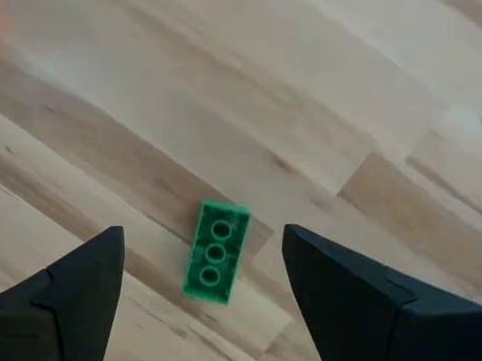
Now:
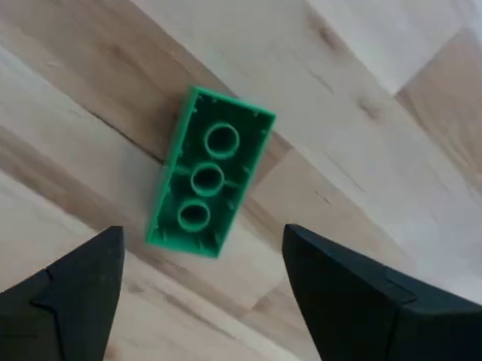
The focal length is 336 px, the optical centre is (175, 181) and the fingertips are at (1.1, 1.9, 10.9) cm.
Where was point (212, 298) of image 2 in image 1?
[234, 341]
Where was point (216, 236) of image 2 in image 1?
[226, 290]
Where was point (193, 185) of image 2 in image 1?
[207, 257]
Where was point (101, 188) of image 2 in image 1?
[153, 261]
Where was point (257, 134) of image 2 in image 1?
[242, 225]
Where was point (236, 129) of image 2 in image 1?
[230, 223]
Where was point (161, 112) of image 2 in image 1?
[187, 214]
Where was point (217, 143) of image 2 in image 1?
[219, 232]
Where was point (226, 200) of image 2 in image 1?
[230, 266]
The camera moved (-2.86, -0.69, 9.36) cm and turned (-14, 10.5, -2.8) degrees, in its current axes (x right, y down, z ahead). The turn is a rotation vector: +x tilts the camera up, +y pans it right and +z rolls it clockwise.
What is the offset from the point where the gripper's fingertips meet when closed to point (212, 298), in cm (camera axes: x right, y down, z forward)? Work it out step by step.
Match in image 1: (234, 341)
Lens distortion: small
With the camera's turn undone = (234, 341) rotated by (14, -10.5, 2.8) degrees = (164, 249)
Parallax in y = 249 − 298 = -49 px
Pixels from centre = 249 − 181 = 68 px
Depth = (focal length × move down − pixels from centre × move ahead) ÷ parallax = (336 × (-0.69) − 68 × 9.36) ÷ (-49) = (-231.84 − 636.48) ÷ (-49) = -868.32 ÷ (-49) = 17.7 cm
Right of the camera = (x − centre x) × depth ÷ focal length = (212 − 175) × 17.7 ÷ 336 = 1.9 cm
Down from the camera = (y − centre y) × depth ÷ focal length = (298 − 181) × 17.7 ÷ 336 = 6.2 cm
From the fingertips = (right, down, depth) − fingertips = (1.9, 6.2, 17.7) − (1.1, 1.9, 10.9) = (0.8, 4.3, 6.8) cm
Between the fingers? no
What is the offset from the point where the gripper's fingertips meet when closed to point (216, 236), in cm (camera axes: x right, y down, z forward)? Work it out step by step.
Match in image 1: (226, 290)
Lens distortion: small
With the camera's turn undone = (226, 290) rotated by (14, -10.5, 2.8) degrees = (160, 204)
Parallax in x = 160 − 216 = -56 px
Pixels from centre = 160 − 175 = -15 px
Depth = (focal length × move right − pixels from centre × move ahead) ÷ parallax = (336 × (-2.86) − (-15) × 9.36) ÷ (-56) = (-960.96 − (-140.4)) ÷ (-56) = -820.56 ÷ (-56) = 14.7 cm
Right of the camera = (x − centre x) × depth ÷ focal length = (216 − 175) × 14.7 ÷ 336 = 1.8 cm
Down from the camera = (y − centre y) × depth ÷ focal length = (236 − 181) × 14.7 ÷ 336 = 2.4 cm
From the fingertips = (right, down, depth) − fingertips = (1.8, 2.4, 14.7) − (1.1, 1.9, 10.9) = (0.7, 0.5, 3.8) cm
Between the fingers? no
